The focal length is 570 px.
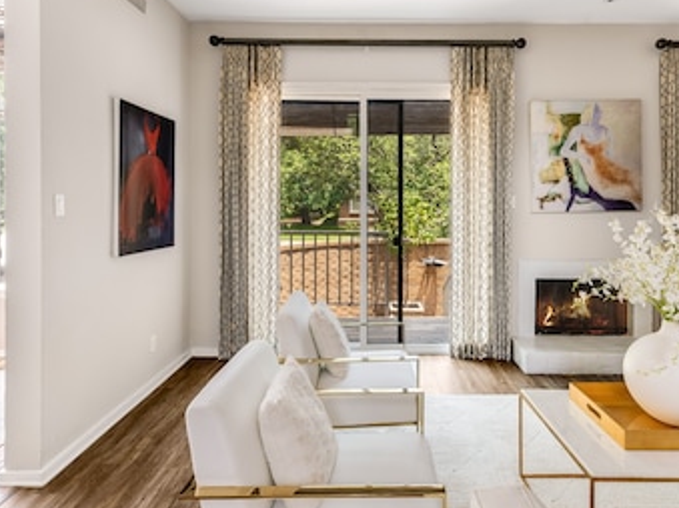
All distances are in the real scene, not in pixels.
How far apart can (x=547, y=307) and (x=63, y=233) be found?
3780 mm

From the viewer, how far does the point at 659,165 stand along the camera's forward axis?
4.75m

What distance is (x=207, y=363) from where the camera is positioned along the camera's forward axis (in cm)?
492

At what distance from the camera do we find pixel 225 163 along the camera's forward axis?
484cm

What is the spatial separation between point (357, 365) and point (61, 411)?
1530mm

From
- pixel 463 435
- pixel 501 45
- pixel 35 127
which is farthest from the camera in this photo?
pixel 501 45

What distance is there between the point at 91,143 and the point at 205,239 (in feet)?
6.09

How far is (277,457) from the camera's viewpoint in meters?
1.64

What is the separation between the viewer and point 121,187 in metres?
3.58

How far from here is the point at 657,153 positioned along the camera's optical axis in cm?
475

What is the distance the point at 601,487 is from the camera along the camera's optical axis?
273 centimetres

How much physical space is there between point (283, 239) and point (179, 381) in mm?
1444

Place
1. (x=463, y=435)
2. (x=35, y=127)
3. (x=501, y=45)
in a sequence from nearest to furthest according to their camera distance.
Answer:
1. (x=35, y=127)
2. (x=463, y=435)
3. (x=501, y=45)

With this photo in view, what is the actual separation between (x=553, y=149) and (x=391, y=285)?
6.10ft

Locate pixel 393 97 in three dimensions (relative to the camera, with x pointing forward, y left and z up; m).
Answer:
(4.88, -0.48, 1.40)

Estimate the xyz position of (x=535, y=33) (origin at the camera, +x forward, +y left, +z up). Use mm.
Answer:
(4733, -1729, 1951)

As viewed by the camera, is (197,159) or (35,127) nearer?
(35,127)

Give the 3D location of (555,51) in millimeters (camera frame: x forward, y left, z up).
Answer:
(4733, -1904, 1791)

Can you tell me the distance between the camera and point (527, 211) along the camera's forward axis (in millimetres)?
4863

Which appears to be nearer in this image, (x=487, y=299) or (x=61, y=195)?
(x=61, y=195)

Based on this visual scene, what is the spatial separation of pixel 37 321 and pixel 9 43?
1.32m

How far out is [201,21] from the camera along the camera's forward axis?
15.8 ft

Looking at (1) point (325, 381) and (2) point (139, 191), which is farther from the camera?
(2) point (139, 191)
